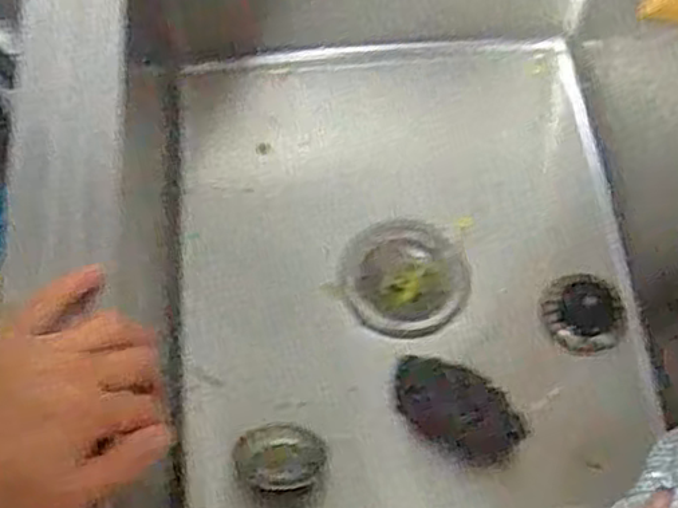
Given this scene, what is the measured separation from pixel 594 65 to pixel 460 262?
0.872 feet

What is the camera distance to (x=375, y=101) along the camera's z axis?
33.04 inches

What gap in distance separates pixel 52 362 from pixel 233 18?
1.579ft

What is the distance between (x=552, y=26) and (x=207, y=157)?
368 millimetres

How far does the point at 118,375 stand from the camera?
0.444 metres

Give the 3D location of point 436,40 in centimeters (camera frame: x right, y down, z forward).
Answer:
(9.9, -21.7, 86.9)

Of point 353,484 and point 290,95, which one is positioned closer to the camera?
point 353,484

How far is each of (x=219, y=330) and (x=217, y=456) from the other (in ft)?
0.367

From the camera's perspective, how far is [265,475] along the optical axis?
64.2 cm

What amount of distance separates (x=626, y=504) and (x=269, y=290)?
40.0 centimetres

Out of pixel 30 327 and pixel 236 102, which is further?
pixel 236 102

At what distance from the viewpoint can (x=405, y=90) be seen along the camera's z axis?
84.2cm

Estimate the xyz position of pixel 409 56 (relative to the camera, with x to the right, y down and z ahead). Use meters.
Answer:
(0.071, -0.199, 0.861)

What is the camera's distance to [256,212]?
78.4 centimetres

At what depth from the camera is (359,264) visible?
773 mm

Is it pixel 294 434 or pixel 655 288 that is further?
pixel 655 288

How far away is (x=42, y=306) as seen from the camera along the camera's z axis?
0.452 meters

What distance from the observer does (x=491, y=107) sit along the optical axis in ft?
2.734

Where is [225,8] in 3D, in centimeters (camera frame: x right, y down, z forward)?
(-10.7, -23.2, 80.2)

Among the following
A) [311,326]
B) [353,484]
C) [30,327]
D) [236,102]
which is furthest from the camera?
[236,102]

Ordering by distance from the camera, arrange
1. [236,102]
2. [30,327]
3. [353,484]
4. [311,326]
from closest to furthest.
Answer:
[30,327] < [353,484] < [311,326] < [236,102]

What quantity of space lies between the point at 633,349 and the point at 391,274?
0.219 m

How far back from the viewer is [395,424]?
0.695 meters
